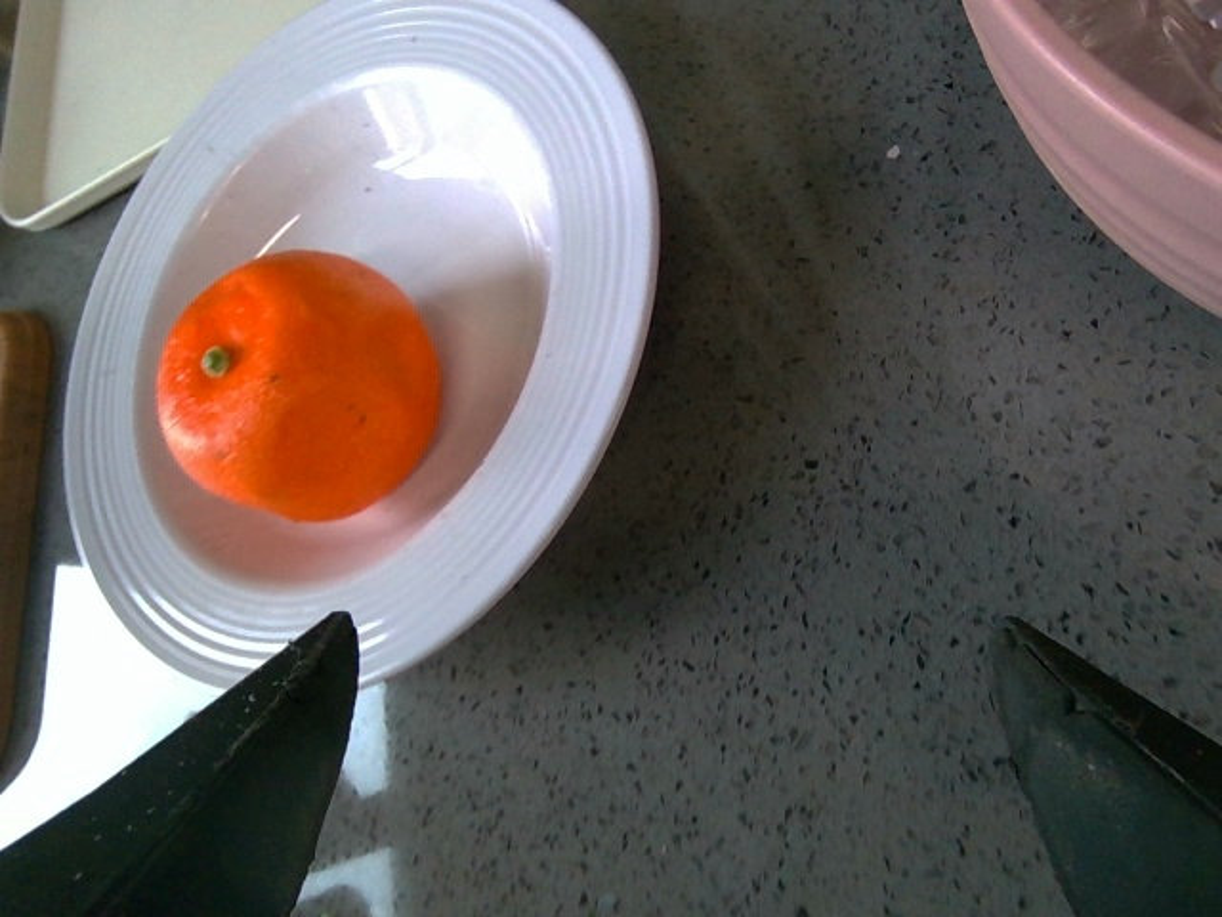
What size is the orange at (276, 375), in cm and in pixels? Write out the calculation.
Real size ≈ 7.3 cm
Edge pixels: (165, 342), (436, 423)
Size in the image = √((436 − 165)² + (423 − 342)²) = 283 px
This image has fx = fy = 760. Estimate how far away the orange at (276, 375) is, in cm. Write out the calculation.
Distance = focal length × real size ÷ size in the image = 760 × 7.3 ÷ 283 = 19.6 cm
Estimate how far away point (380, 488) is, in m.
0.206
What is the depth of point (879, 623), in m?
0.166
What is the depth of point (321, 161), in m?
0.254
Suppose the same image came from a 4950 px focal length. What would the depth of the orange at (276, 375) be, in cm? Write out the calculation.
Distance = focal length × real size ÷ size in the image = 4950 × 7.3 ÷ 283 = 127.7 cm
